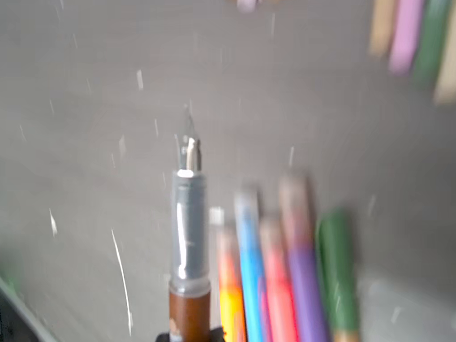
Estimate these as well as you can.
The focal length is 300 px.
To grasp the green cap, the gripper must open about 1.7 cm.
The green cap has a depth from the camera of 16.0 cm.
